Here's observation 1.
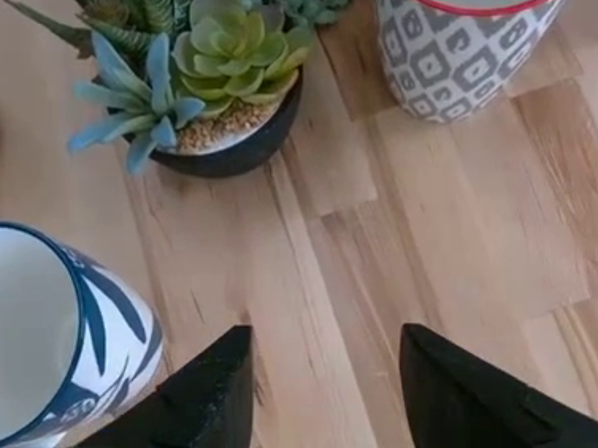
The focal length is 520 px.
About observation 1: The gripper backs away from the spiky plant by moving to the right.
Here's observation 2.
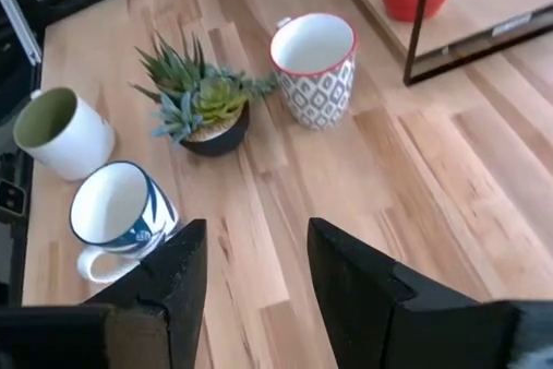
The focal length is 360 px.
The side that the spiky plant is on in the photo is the left.
